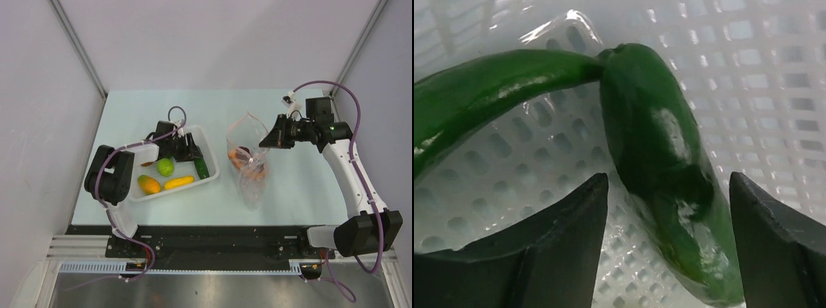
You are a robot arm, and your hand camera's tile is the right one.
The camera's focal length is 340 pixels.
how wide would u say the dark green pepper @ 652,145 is 3.3 cm.
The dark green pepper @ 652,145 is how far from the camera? 11.7 cm.
